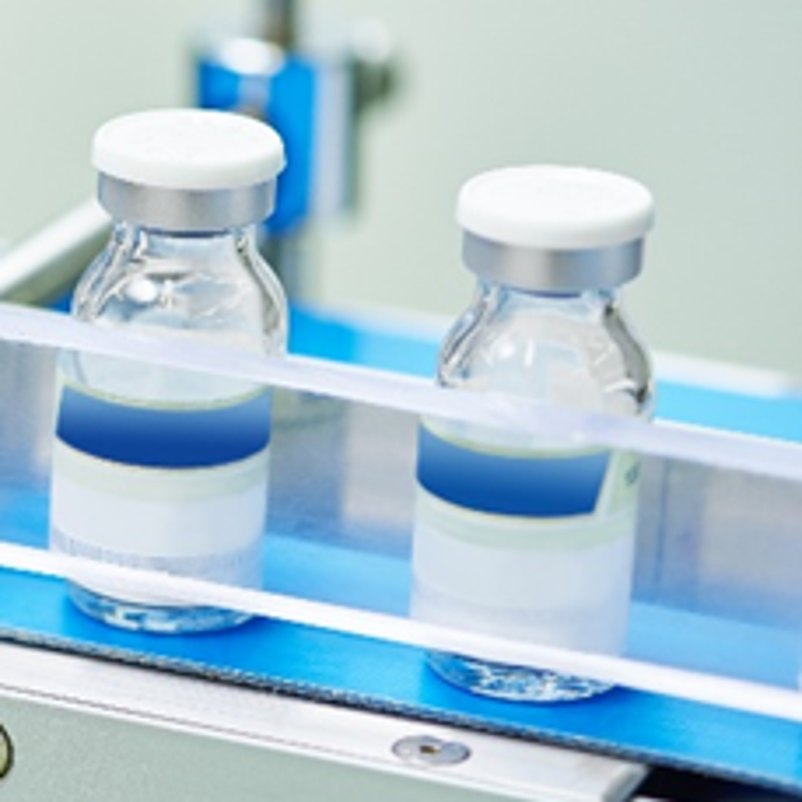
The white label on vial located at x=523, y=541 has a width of 25 mm.
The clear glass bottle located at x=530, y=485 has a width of 23 mm.
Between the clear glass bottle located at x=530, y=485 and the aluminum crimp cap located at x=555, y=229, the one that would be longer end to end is the clear glass bottle.
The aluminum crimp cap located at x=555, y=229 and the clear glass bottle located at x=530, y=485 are 27 mm apart.
